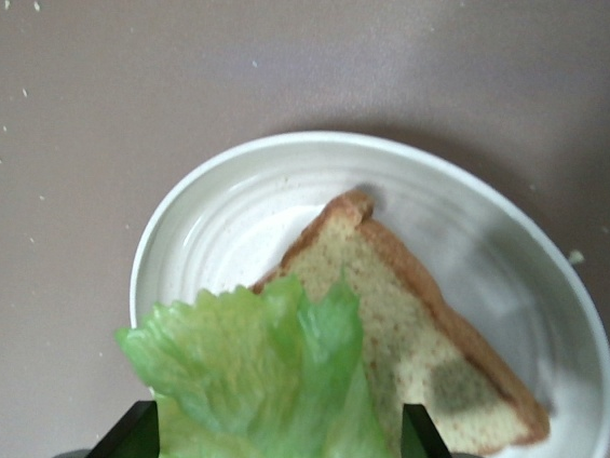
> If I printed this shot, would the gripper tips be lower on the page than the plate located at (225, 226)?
Yes.
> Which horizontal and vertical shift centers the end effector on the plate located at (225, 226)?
Approximately 2.6 cm left and 7.2 cm up.
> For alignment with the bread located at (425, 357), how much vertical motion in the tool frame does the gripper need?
Target offset 2.4 cm up.
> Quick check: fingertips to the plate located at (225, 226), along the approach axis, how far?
Approx. 2.4 cm.
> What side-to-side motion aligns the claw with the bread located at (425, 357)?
Maybe 5.3 cm right.
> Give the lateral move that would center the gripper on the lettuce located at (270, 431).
From here, 0.3 cm left.
